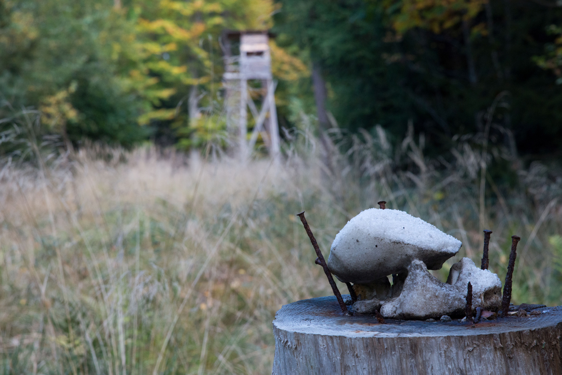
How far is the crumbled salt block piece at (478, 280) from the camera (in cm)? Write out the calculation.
Endpoints: (449, 271), (501, 302)
Physical size ≈ 6.8 cm
Apparent size = √((501 - 449)² + (302 - 271)²) = 61 px
Focal length ≈ 1480 px
Distance from the camera = focal length · physical size / apparent size = 1480 · 6.8 / 61 = 165.0 cm
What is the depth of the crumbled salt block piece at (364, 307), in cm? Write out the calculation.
Endpoints: (352, 309), (381, 305)
Physical size ≈ 3.3 cm
Apparent size = √((381 - 352)² + (309 - 305)²) = 29 px
Distance from the camera = focal length · physical size / apparent size = 1480 · 3.3 / 29 = 168.4 cm
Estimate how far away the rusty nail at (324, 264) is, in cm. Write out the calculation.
Endpoints: (299, 213), (344, 314)
Physical size ≈ 12.8 cm
Apparent size = √((344 - 299)² + (314 - 213)²) = 111 px
Distance from the camera = focal length · physical size / apparent size = 1480 · 12.8 / 111 = 170.7 cm
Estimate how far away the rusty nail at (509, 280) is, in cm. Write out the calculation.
Endpoints: (516, 235), (503, 316)
Physical size ≈ 9.2 cm
Apparent size = √((516 - 503)² + (316 - 235)²) = 82 px
Distance from the camera = focal length · physical size / apparent size = 1480 · 9.2 / 82 = 166.0 cm
